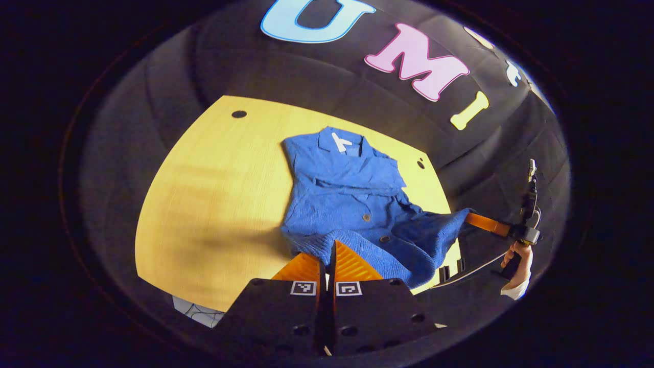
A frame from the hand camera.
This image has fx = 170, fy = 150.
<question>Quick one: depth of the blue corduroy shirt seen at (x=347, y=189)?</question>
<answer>roughly 0.449 m</answer>
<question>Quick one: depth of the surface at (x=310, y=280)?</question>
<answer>roughly 0.085 m</answer>
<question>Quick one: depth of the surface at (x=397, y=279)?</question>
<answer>roughly 0.074 m</answer>
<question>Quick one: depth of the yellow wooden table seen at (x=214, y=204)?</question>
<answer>roughly 0.309 m</answer>
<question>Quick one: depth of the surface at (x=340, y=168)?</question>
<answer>roughly 0.487 m</answer>
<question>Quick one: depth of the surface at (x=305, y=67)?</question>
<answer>roughly 0.391 m</answer>
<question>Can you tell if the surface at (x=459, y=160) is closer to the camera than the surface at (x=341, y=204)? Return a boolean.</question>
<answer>false</answer>
